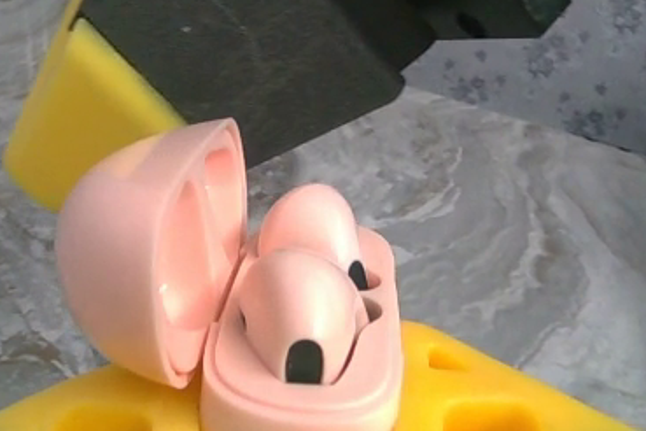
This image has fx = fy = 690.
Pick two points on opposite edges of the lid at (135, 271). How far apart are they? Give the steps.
Physical span ≈ 2.5 cm
Edge pixels: (103, 352), (194, 125)
Span in the image = √((194 − 103)² + (352 − 125)²) = 245 px
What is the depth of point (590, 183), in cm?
53.7
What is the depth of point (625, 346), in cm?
40.0
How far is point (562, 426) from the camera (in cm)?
5.9
